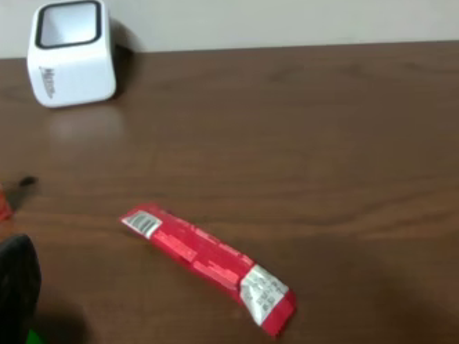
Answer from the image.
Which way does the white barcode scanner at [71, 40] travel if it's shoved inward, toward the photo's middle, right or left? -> right
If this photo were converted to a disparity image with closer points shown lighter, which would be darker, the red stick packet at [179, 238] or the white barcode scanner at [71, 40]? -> the white barcode scanner
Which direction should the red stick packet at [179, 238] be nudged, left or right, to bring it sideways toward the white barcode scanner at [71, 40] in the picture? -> left
